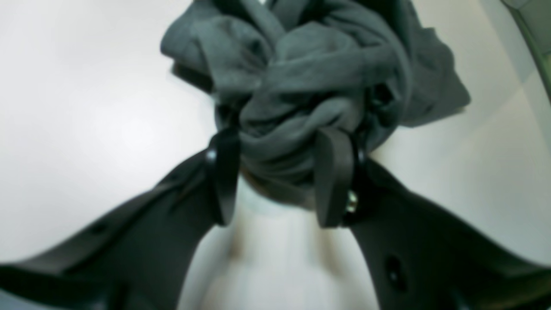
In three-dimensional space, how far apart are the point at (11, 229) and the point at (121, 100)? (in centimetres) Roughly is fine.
8 cm

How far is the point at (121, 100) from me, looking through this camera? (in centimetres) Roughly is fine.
14 cm

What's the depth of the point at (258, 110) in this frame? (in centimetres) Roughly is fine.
11 cm

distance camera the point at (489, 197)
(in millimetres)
219 mm

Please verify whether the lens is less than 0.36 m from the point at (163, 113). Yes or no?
yes

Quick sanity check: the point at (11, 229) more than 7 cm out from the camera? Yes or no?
yes

